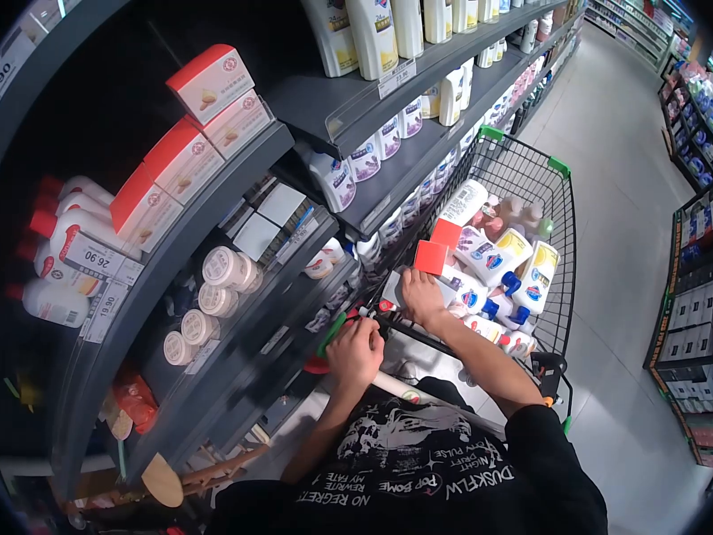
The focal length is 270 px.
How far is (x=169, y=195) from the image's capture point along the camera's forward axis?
228 millimetres

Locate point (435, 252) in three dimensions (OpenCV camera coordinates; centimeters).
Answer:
(17.7, -3.3, 59.4)

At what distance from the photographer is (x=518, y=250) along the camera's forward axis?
64.8cm

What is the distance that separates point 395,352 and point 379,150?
1.009 metres

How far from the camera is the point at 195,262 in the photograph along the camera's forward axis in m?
0.456

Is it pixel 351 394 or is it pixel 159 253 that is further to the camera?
pixel 351 394

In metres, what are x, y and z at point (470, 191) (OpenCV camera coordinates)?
(0.326, -0.216, 0.712)

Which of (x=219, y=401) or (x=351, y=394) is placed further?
(x=219, y=401)

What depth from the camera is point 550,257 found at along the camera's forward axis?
0.621 m

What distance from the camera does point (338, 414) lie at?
0.382m

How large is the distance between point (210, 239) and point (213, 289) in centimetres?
9.3

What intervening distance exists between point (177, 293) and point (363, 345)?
0.366 metres

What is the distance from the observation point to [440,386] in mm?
554

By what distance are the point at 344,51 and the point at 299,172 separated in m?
0.411

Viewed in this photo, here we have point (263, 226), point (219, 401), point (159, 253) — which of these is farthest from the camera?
point (219, 401)

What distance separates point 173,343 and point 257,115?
431mm

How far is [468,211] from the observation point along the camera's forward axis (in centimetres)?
70.9

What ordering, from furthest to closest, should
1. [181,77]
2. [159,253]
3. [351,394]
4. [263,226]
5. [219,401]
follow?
1. [219,401]
2. [263,226]
3. [351,394]
4. [159,253]
5. [181,77]

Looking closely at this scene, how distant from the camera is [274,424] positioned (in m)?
1.147

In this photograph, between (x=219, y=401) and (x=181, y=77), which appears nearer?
(x=181, y=77)

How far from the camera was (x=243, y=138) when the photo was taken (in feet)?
0.855

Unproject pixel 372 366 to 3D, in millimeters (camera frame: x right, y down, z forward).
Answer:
(25, 156, 413)

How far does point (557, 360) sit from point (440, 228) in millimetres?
426
